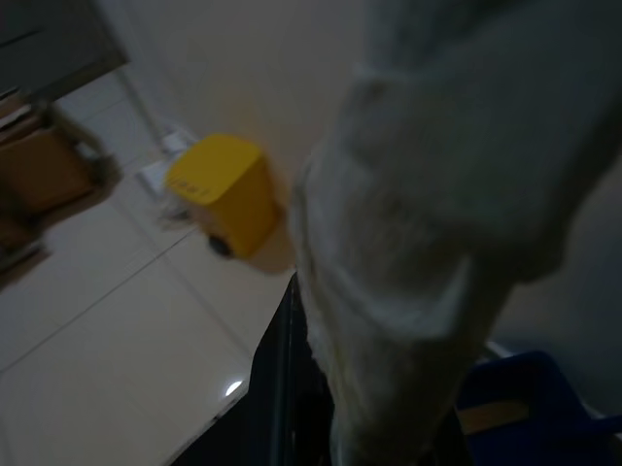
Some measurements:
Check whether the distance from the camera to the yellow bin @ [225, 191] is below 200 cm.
Yes.
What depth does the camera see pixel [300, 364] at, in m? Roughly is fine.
0.07 m.
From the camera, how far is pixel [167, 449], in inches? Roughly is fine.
32 in.
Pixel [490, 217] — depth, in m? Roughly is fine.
0.05 m.
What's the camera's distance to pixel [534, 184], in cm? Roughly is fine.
5 cm.
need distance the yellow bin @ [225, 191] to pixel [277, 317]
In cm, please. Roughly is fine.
85 cm.
